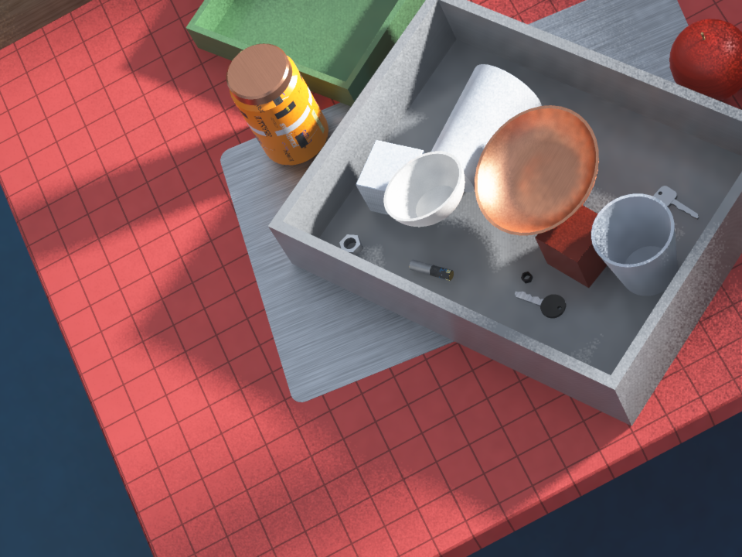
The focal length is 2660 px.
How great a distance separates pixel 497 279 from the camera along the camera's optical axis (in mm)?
2539

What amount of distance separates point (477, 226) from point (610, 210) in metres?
0.169

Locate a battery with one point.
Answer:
(431, 270)

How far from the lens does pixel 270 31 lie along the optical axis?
2.765 metres

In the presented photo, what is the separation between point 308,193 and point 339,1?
277 mm

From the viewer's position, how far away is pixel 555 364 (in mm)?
2402

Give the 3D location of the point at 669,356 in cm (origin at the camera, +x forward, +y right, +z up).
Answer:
(243.5, 27.4, -7.1)

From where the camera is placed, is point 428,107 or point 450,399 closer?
point 450,399

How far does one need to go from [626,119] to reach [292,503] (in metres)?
0.496

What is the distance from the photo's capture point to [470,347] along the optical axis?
2511mm

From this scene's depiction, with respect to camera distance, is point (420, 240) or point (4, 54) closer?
point (420, 240)

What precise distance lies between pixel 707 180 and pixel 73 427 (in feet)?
3.768

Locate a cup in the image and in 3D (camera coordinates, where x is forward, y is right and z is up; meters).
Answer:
(482, 115), at (2.550, 0.107, 0.156)

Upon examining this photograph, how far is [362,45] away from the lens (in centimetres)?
272.1

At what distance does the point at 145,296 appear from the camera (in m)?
2.652

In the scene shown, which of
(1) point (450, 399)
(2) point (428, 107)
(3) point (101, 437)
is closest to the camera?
(1) point (450, 399)

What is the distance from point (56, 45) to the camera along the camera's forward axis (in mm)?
2844

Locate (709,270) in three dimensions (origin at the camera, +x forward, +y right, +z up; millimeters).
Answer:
(2433, 310, 7)

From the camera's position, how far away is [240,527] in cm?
249.3
